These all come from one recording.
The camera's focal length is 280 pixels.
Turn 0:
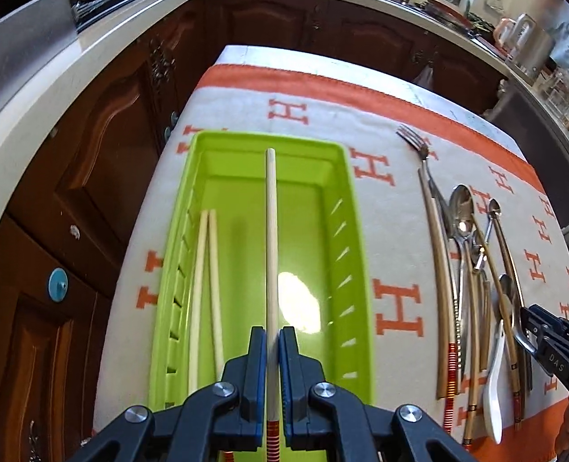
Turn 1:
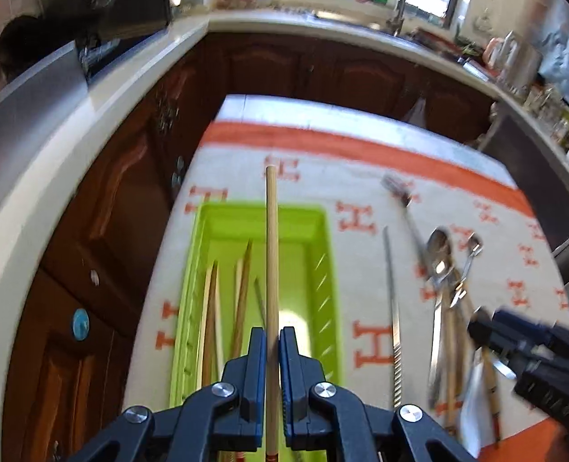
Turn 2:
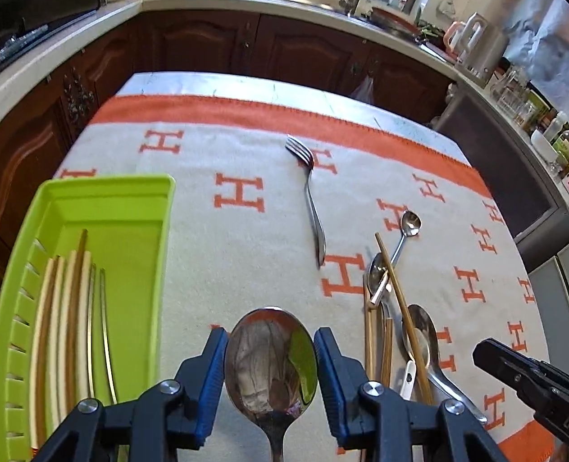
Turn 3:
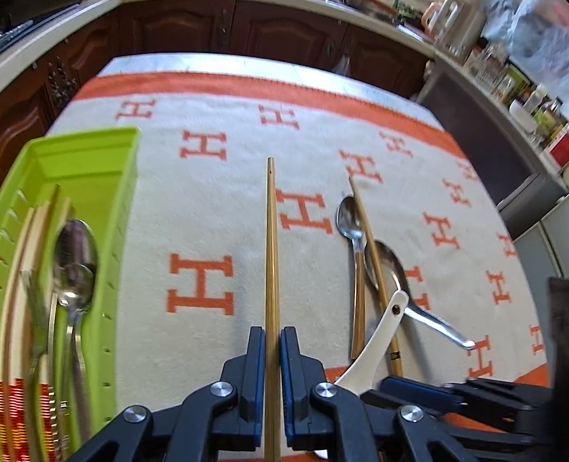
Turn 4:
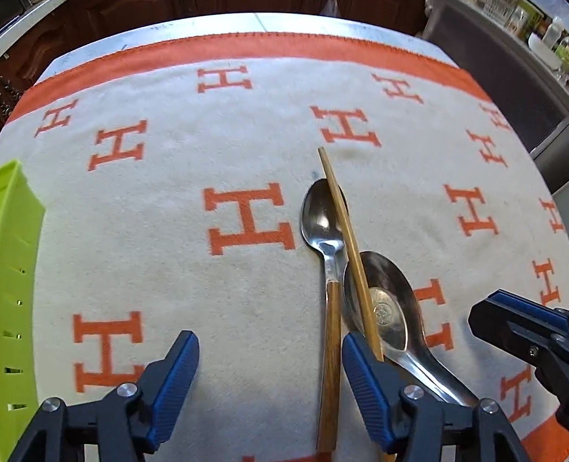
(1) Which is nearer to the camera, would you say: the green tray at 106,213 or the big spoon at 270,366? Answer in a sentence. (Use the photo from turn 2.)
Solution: In the depth comparison of the green tray at 106,213 and the big spoon at 270,366, the closer one is the big spoon.
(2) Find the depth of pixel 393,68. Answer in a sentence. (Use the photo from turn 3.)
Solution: The picture puts pixel 393,68 at a depth of 86.9 cm.
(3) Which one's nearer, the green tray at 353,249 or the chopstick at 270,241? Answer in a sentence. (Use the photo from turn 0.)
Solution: From the camera's viewpoint, the closer of the green tray at 353,249 and the chopstick at 270,241 is the chopstick.
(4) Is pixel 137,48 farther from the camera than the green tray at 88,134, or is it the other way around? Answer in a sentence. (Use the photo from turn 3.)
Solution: Of pixel 137,48 and the green tray at 88,134, the more remote from the camera is pixel 137,48.
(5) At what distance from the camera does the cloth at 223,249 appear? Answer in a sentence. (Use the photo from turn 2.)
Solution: As far as I can tell, the cloth at 223,249 is 21.6 cm from the camera.
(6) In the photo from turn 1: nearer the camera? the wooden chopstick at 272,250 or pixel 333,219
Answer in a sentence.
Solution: Between the wooden chopstick at 272,250 and pixel 333,219, the one closer to the camera is the wooden chopstick at 272,250.
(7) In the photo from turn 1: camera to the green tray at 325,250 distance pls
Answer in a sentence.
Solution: The scene depth at the green tray at 325,250 is 24.3 cm.
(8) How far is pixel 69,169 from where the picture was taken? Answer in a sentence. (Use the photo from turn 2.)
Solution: Along the camera's viewing axis, pixel 69,169 is 22.7 cm out.
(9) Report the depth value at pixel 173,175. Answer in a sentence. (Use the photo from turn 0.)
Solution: Pixel 173,175 appears at a camera distance of 23.2 cm.
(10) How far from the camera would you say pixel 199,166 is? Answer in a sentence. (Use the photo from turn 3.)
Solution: Seen from the camera, pixel 199,166 lies at a depth of 24.4 cm.
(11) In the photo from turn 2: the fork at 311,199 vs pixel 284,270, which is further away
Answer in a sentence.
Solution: Seen from the camera, of the fork at 311,199 and pixel 284,270 the further one is the fork at 311,199.
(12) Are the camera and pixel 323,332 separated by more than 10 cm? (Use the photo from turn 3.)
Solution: yes
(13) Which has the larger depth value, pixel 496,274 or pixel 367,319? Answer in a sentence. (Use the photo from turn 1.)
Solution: Of the pair pixel 496,274 and pixel 367,319, the one farther out is pixel 496,274.
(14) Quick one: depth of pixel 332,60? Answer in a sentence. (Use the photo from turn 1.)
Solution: The picture puts pixel 332,60 at a depth of 77.9 cm.
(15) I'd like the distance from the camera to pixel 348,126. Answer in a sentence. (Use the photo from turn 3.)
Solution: Pixel 348,126 appears at a camera distance of 35.6 cm.
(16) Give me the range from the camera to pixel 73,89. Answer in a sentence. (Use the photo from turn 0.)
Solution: The estimated depth of pixel 73,89 from the camera is 18.9 cm.
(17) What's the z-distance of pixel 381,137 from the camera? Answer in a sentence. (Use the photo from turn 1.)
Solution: The estimated depth of pixel 381,137 from the camera is 46.4 cm.
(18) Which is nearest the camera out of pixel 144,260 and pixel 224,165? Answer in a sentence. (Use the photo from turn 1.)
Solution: Weighing pixel 144,260 against pixel 224,165 for camera distance, the nearer is pixel 224,165.
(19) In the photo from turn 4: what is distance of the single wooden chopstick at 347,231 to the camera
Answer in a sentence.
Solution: As far as I can tell, the single wooden chopstick at 347,231 is 14.4 cm from the camera.
